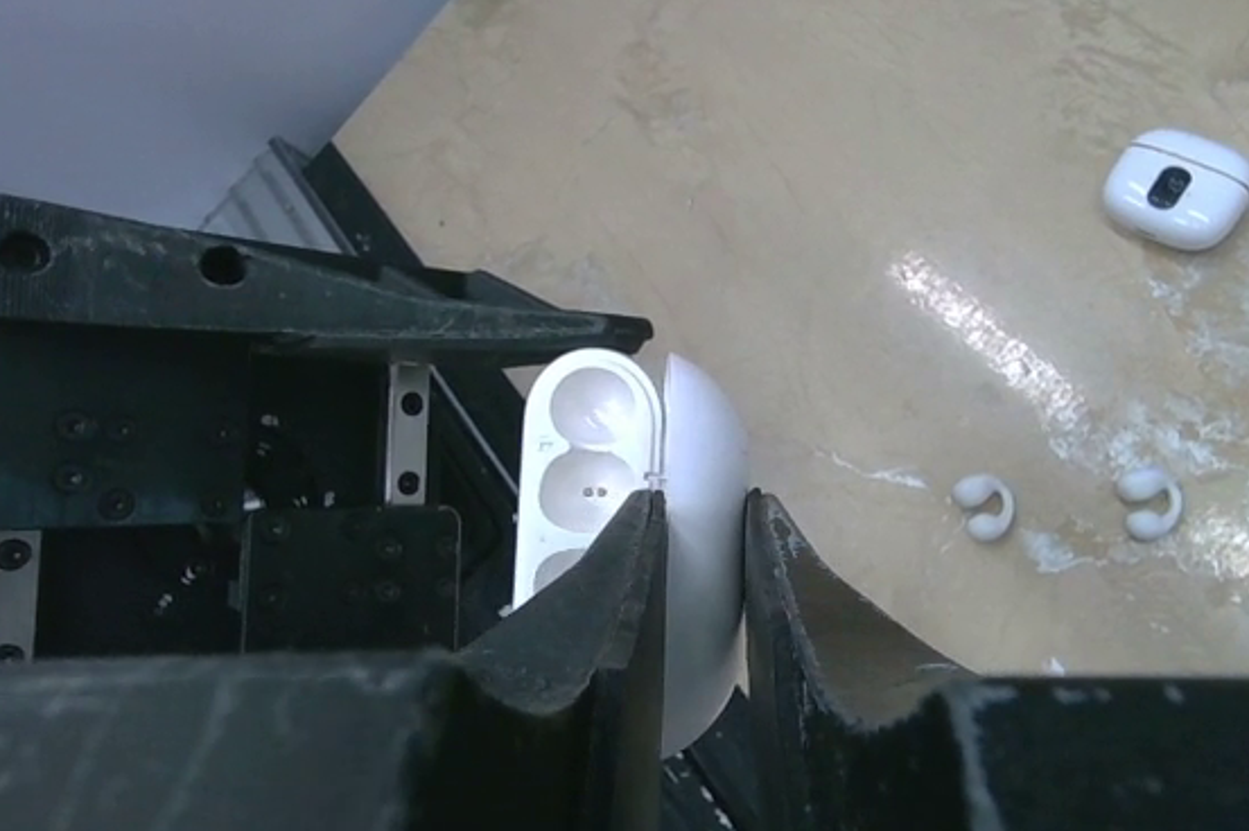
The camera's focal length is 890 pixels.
Question: I'd like the distance from the camera to the white charging case located at (1182,186).
(A) 35.6 cm
(B) 146.6 cm
(C) 72.3 cm
Answer: (A)

Question: Tell me the width of the white charging case located at (1182,186) in the real world.
(A) 1.3 cm
(B) 5.1 cm
(C) 2.6 cm
(D) 0.7 cm
Answer: (B)

